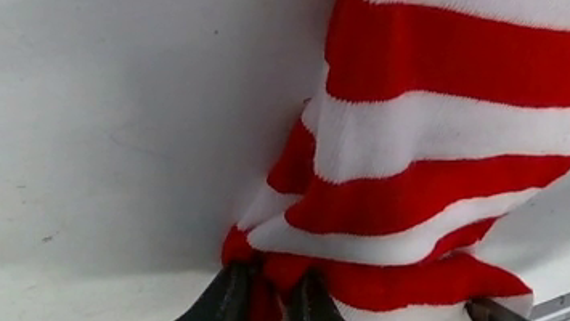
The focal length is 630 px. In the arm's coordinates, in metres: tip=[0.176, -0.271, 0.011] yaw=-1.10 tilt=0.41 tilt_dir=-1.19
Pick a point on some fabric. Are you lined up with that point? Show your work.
Fabric: pixel (495, 55)
Spot straight below the gripper: (274, 277)
Error right in the picture ≈ 0.041 m
Error up in the picture ≈ 0.058 m
Picture right, in the arm's axes = (cos(yaw), sin(yaw)) = (cos(-1.10), sin(-1.10)) = (0.454, -0.891)
Picture up, in the arm's axes = (-sin(yaw), cos(yaw)) = (0.891, 0.454)
Move = error right * picture right + error up * picture up = 0.041 * (0.454, -0.891) + 0.058 * (0.891, 0.454) = (0.070, -0.010) m
New position = tip + move = (0.176, -0.271) + (0.070, -0.010) = (0.246, -0.281) m
Distance to move = sqrt(0.070^2 + (-0.010)^2) = 0.071 m
Lined up (within 0.02 m)? 0.071 >= 0.02, so no
